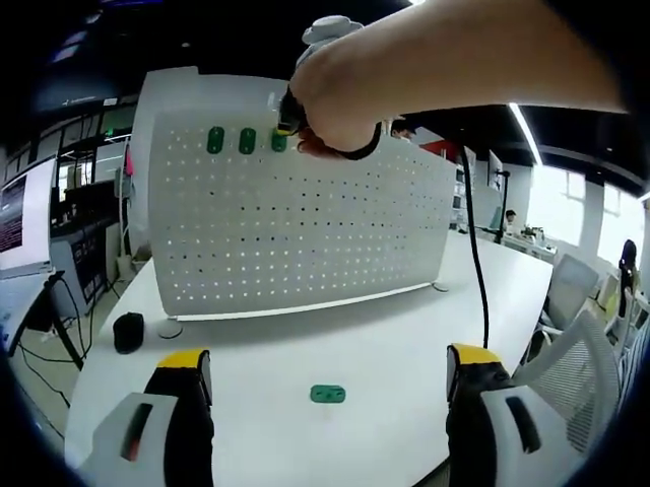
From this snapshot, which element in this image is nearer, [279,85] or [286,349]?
[286,349]

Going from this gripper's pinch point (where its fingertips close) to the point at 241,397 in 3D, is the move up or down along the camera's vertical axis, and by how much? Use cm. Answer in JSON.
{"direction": "down", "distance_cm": 13.5}

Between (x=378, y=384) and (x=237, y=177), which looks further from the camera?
(x=237, y=177)

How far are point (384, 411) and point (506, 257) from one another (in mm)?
1402

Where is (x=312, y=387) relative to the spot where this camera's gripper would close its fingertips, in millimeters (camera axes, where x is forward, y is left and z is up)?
(110, 16, -124)

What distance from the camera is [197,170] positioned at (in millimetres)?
273

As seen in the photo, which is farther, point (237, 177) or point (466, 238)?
point (466, 238)

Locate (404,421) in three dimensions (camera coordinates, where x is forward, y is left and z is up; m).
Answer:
(0.188, -0.096, -0.210)

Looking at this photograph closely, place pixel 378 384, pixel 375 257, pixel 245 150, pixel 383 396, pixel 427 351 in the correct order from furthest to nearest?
pixel 375 257
pixel 427 351
pixel 245 150
pixel 378 384
pixel 383 396

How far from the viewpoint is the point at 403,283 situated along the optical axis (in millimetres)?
539

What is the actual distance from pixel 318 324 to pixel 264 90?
3.041m

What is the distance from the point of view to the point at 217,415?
0.566ft

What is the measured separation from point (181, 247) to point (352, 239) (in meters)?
0.320

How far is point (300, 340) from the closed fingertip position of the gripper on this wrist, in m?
0.241

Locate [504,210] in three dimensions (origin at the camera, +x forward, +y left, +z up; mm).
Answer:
(1581, -1775, 398)

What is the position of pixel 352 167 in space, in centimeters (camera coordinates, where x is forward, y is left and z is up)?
(38.2, -4.9, 15.5)

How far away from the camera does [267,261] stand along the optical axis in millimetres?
368

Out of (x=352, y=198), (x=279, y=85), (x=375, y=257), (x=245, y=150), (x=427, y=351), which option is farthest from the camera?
(x=279, y=85)

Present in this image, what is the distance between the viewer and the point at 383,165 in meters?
0.407

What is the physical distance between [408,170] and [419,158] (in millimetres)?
52

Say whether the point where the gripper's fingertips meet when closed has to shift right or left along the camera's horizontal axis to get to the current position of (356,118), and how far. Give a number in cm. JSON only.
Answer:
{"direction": "right", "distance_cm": 2.1}

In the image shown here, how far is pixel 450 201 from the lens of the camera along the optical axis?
53.5cm

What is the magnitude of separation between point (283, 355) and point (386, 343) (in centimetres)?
17.6

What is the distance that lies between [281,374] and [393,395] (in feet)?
0.516

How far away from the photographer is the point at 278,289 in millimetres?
393

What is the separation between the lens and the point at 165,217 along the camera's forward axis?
27.0 cm

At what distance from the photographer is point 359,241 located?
43.6 centimetres
